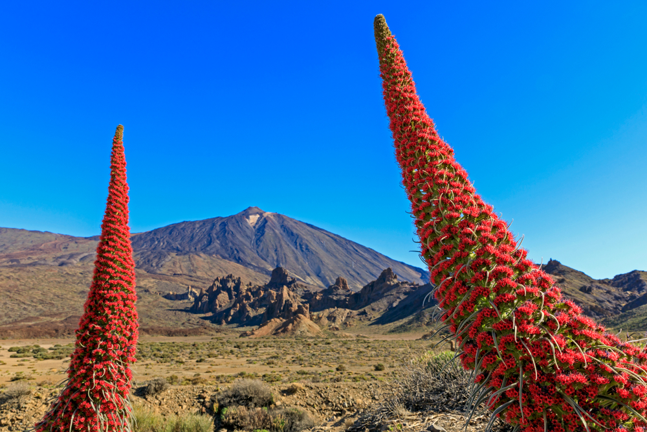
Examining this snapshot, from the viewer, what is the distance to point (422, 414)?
5680 millimetres

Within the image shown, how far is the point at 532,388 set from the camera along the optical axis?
2162 mm

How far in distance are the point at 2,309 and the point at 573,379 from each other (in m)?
105

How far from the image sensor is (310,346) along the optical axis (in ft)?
141

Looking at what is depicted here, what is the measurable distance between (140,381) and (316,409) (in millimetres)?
9577

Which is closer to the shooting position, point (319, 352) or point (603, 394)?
point (603, 394)

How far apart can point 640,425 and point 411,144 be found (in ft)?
8.16

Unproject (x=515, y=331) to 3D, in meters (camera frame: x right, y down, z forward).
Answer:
(1.17, 0.70, 2.15)

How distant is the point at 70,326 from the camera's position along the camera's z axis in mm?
62500

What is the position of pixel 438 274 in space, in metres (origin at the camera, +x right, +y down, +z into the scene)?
(0.89, 0.45, 2.73)

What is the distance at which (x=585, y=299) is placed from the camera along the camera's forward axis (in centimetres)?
5297

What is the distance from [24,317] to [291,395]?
91.4 m

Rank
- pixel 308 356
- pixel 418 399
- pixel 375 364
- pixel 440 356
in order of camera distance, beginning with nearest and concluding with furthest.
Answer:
pixel 418 399 → pixel 440 356 → pixel 375 364 → pixel 308 356

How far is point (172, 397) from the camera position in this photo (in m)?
10.7

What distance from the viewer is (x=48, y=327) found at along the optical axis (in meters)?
60.2

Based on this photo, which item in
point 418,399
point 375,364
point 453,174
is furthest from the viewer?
point 375,364

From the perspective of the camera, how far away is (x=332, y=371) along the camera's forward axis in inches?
906

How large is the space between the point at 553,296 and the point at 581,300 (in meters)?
60.9

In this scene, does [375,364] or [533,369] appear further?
[375,364]

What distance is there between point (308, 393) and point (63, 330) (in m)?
63.8

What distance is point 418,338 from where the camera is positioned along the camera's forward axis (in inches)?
2172

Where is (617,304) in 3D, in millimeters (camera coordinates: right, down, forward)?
(46060, 13884, 55375)

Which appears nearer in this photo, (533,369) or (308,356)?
(533,369)
